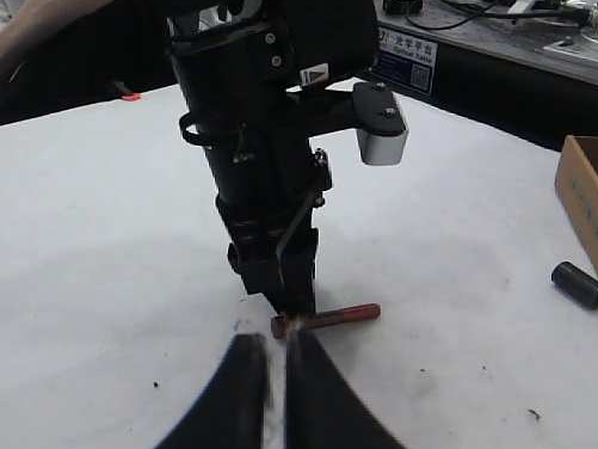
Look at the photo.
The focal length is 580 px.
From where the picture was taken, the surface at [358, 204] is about 51.4cm away.
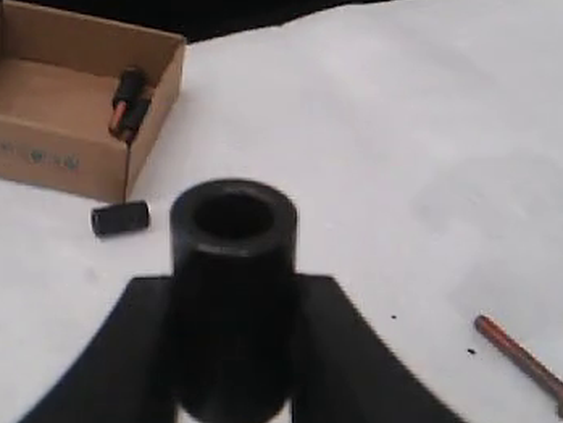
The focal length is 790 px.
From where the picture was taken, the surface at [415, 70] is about 67.3cm away.
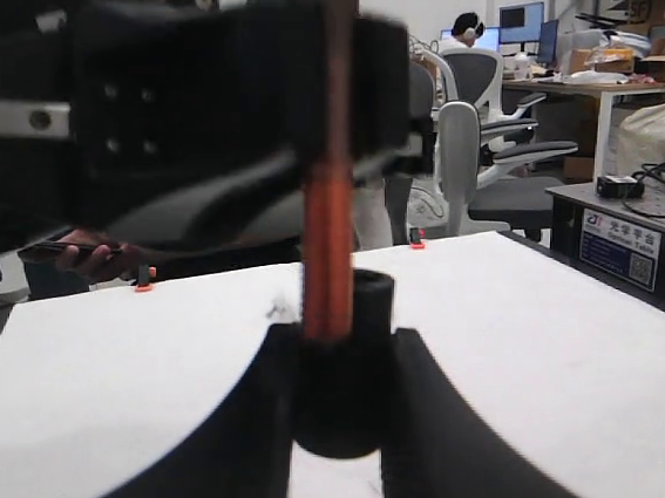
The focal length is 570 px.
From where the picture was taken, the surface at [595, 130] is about 343.1cm away.
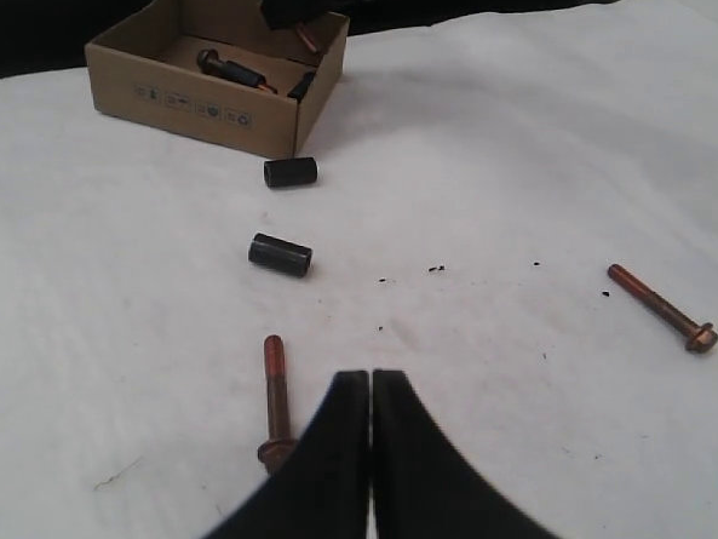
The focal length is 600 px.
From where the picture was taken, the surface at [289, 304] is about 32.3cm away.
